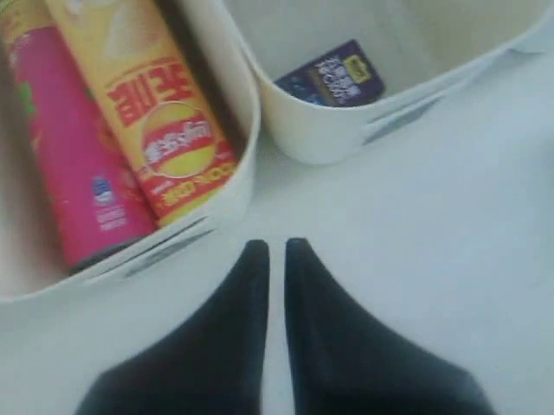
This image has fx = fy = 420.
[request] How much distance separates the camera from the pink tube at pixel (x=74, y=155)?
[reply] Around 0.281m.
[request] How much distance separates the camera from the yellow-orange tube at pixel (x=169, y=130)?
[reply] Around 0.266m.
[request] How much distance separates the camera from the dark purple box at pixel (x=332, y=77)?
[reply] Around 0.328m.
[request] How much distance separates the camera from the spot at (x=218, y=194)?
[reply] Around 0.216m.
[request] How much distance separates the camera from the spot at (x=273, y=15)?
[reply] Around 0.383m.
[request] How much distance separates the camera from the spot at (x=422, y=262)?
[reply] Around 0.343m.
